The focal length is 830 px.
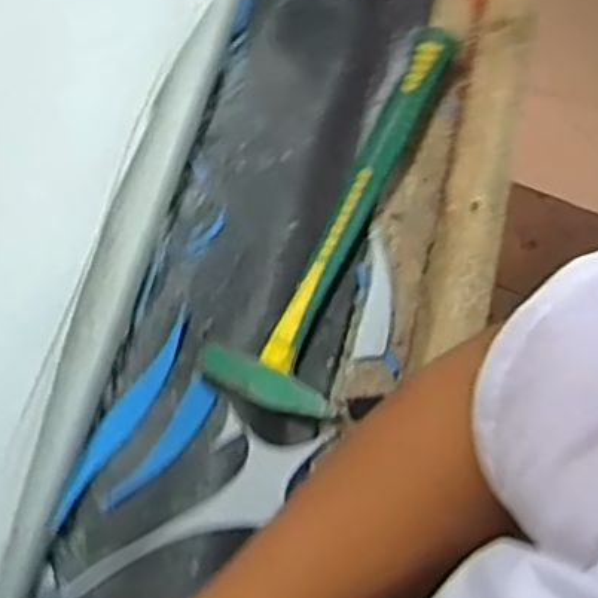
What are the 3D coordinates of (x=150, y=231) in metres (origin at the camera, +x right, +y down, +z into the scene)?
(-0.103, -0.047, 0.582)

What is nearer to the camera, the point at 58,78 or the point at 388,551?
the point at 388,551

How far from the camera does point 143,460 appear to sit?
1.798 feet

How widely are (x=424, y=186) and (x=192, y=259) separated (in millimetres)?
172

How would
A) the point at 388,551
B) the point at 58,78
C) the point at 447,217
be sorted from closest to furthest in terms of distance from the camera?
the point at 388,551, the point at 447,217, the point at 58,78

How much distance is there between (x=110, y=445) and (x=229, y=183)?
19.9 cm

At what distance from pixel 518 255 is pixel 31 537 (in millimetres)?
1213

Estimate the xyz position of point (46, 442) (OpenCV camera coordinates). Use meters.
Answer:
(-0.154, 0.087, 0.524)

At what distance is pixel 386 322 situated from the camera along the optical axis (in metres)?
0.556

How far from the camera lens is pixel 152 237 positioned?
588 mm

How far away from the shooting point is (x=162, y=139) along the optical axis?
0.592 m

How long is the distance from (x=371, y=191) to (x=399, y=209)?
0.094 feet

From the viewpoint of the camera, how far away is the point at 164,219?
59.8 centimetres

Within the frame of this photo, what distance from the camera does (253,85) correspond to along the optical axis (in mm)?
633

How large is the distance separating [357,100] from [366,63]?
3.2 cm

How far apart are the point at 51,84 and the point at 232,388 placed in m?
0.316

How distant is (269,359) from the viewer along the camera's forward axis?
21.24 inches

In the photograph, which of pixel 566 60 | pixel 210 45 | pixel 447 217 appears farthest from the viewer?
pixel 566 60

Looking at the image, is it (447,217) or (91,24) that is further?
(91,24)

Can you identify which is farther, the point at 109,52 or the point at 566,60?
the point at 566,60

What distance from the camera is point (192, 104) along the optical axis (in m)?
0.611

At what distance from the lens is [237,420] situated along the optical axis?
21.68 inches

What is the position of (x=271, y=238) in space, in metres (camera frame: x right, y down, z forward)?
(-0.019, -0.042, 0.582)
